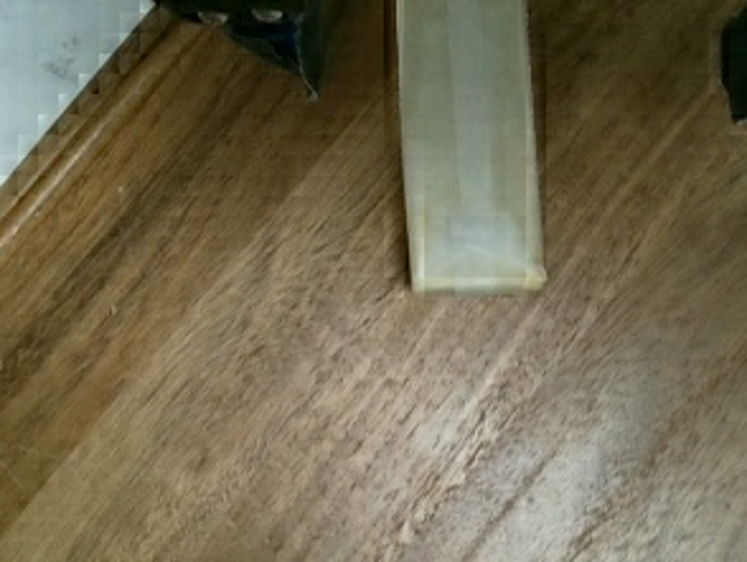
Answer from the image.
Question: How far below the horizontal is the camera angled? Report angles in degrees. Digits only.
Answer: 85

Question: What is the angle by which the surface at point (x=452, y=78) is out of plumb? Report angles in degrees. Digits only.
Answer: 88

